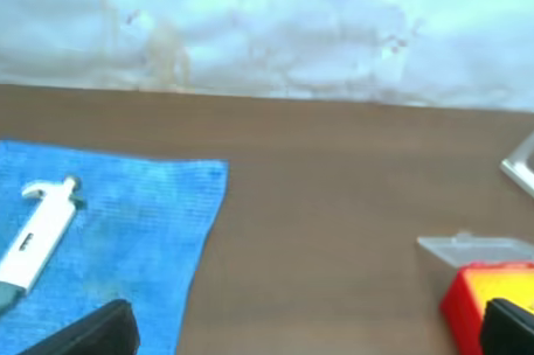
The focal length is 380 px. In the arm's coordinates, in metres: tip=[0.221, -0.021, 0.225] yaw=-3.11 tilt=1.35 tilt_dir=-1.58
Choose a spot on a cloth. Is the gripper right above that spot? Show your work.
Cloth: pixel (126, 253)
Going straight down, the gripper lands: below the picture
Offset right in the picture ≈ -0.154 m
Offset up in the picture ≈ 0.181 m
Picture right, in the arm's axes = (cos(yaw), sin(yaw)) = (cos(-3.11), sin(-3.11)) = (-1.000, -0.032)
Picture up, in the arm's axes = (-sin(yaw), cos(yaw)) = (0.032, -1.000)
Move = offset right * picture right + offset up * picture up = -0.154 * (-1.000, -0.032) + 0.181 * (0.032, -1.000) = (0.160, -0.176) m
New position = tip + move = (0.221, -0.021) + (0.160, -0.176) = (0.381, -0.197) m
Distance to move = sqrt(0.160^2 + (-0.176)^2) = 0.238 m
Lined up (within 0.02 m)? 0.238 >= 0.02, so no
